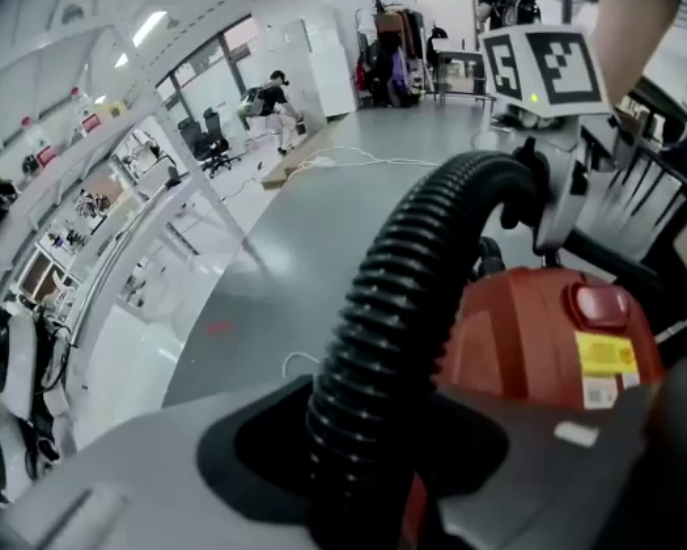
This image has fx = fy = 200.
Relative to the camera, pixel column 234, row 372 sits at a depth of 21.5in.
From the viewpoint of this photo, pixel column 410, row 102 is 87.5in away.
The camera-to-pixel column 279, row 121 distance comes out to 107.9in.
